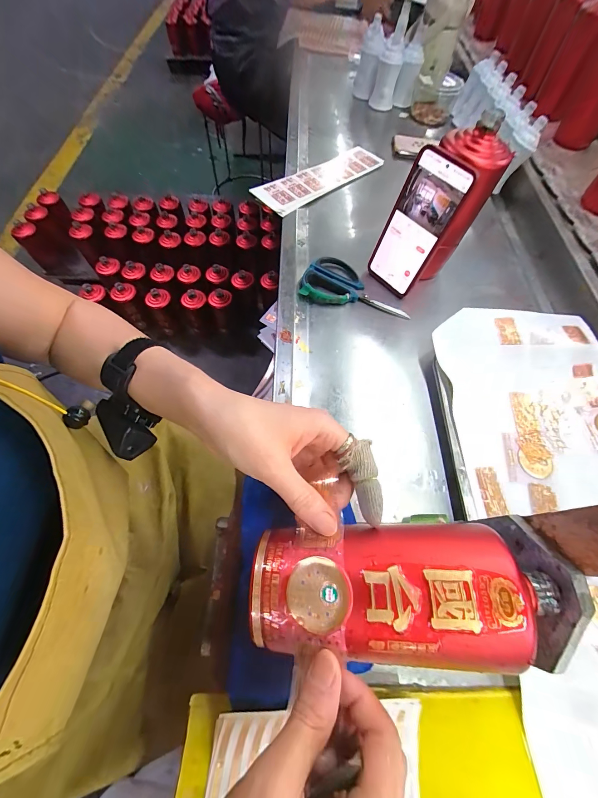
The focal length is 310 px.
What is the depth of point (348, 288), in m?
0.455
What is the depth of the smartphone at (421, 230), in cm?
41.8
